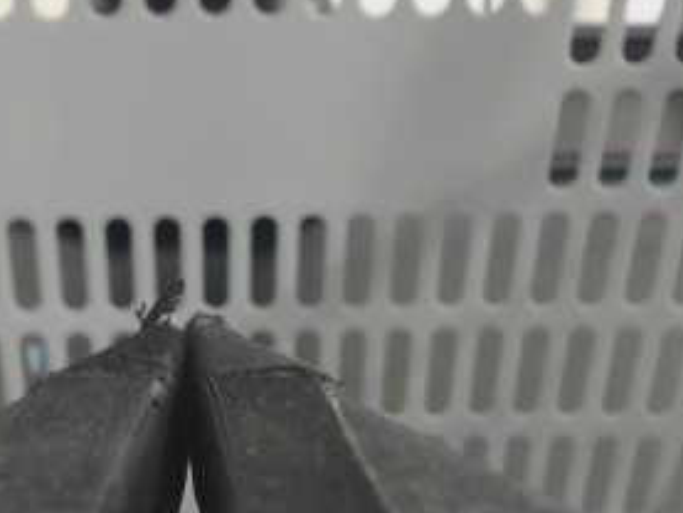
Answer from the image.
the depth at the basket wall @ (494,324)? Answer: 544 mm, roughly.
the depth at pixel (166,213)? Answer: 513 mm, roughly.
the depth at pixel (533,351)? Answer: 559 mm, roughly.
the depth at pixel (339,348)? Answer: 541 mm, roughly.
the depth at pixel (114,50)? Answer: 476 mm, roughly.
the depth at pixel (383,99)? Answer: 496 mm, roughly.
